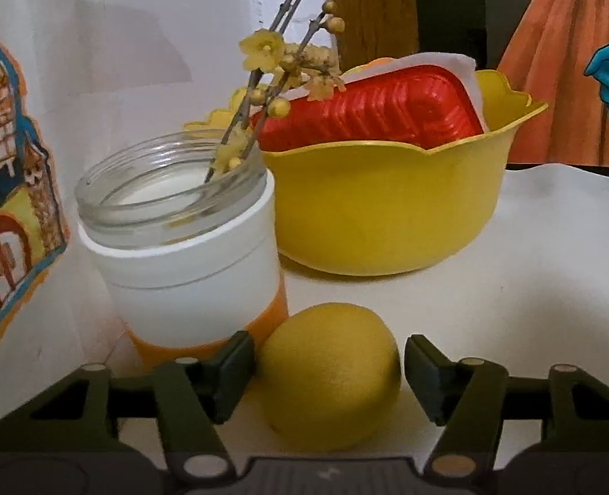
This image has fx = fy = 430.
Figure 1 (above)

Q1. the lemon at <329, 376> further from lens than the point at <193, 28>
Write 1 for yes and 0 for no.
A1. 0

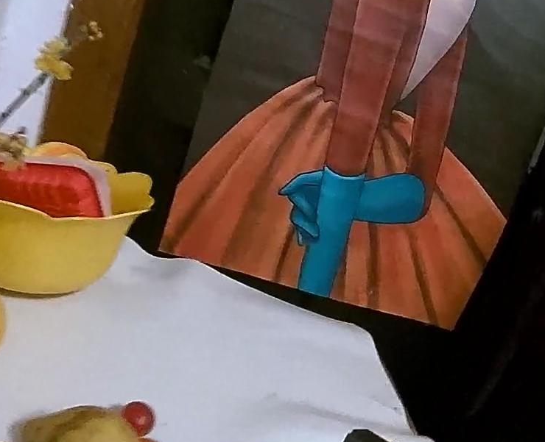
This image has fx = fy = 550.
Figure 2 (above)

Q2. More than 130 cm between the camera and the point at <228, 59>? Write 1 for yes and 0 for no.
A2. 0

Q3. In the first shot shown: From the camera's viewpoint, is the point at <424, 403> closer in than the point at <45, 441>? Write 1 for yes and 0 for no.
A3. 0

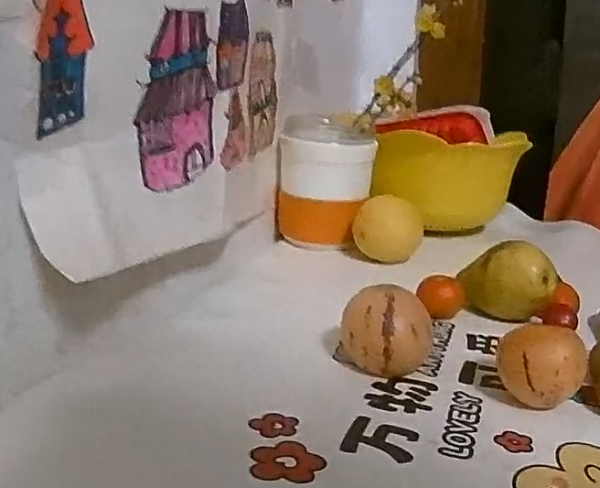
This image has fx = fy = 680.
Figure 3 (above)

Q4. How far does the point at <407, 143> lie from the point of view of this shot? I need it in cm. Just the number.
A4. 60.1

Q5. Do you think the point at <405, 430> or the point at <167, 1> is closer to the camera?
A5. point at <405, 430>

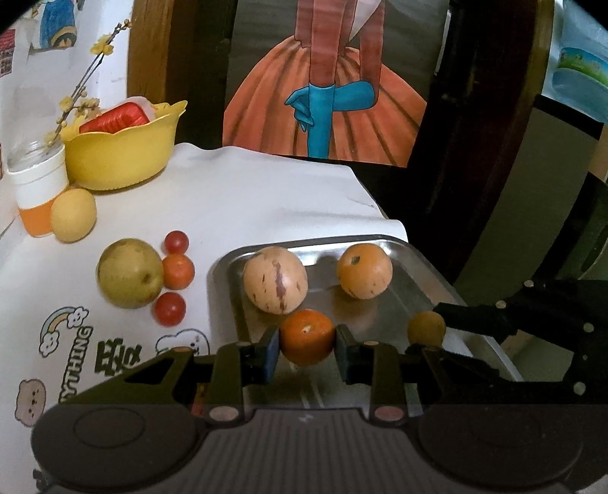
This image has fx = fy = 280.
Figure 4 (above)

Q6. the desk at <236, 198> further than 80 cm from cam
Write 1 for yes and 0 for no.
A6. 0

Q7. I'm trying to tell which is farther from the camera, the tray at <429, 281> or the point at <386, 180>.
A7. point at <386, 180>

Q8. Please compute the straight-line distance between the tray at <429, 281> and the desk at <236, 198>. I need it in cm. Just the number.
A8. 25.3

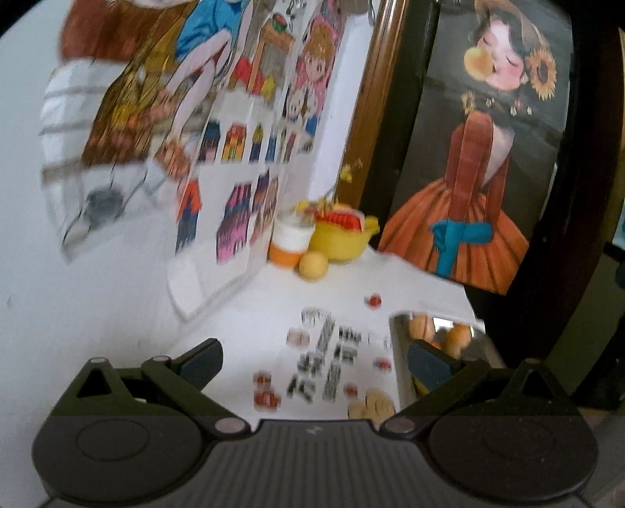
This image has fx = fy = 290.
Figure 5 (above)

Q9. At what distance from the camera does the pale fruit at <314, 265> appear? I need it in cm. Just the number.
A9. 56.4

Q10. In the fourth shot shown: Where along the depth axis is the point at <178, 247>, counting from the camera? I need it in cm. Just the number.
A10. 23.9

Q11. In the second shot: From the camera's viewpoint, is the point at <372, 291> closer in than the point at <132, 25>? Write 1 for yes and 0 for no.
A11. 0

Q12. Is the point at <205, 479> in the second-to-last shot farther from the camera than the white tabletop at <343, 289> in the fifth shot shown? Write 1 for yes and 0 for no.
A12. 0

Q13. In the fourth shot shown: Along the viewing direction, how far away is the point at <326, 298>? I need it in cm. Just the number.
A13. 23.3

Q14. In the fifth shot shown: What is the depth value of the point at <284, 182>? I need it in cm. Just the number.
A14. 57.1

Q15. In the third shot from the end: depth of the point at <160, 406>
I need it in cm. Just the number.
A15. 29.9

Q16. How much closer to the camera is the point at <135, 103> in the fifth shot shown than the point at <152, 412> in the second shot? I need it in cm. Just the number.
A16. 17.8

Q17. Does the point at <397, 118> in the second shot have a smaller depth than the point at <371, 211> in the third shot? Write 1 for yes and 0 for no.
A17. 0

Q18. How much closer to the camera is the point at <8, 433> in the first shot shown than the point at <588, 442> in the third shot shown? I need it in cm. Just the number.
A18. 23.0

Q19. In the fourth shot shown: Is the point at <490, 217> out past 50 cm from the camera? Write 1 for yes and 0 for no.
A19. 1

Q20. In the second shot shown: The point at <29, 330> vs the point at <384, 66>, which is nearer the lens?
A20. point at <29, 330>

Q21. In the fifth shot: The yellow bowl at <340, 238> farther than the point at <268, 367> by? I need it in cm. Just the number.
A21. 28.2

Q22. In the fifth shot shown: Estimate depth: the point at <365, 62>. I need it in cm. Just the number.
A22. 63.7

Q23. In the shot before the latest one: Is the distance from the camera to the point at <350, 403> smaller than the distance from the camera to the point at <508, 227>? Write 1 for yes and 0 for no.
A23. 1

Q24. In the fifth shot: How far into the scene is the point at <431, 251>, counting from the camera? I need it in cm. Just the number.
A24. 102.8

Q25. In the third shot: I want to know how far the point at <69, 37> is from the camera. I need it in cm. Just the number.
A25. 31.4

